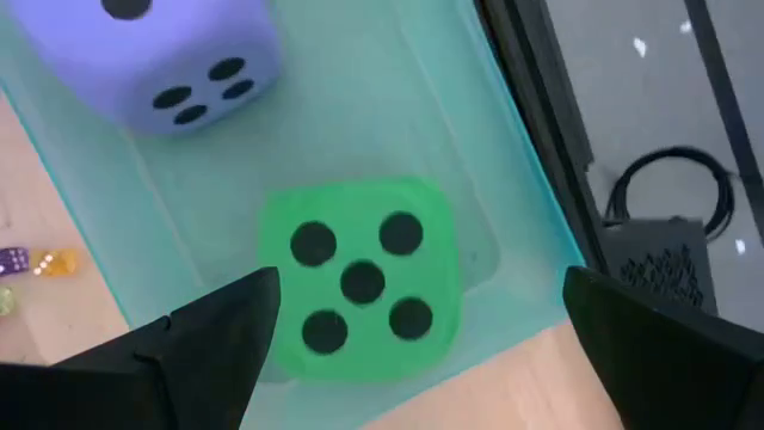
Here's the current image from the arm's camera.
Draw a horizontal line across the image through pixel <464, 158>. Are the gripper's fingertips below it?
yes
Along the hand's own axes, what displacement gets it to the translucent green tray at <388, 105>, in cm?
0.9 left, then 3.8 up, then 13.8 forward
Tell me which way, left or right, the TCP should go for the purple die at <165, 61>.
left
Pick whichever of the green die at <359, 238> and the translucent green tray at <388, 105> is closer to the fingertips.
green die
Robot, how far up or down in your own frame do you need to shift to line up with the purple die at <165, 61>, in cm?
6.0 up
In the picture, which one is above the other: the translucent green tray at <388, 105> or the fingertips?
the translucent green tray at <388, 105>
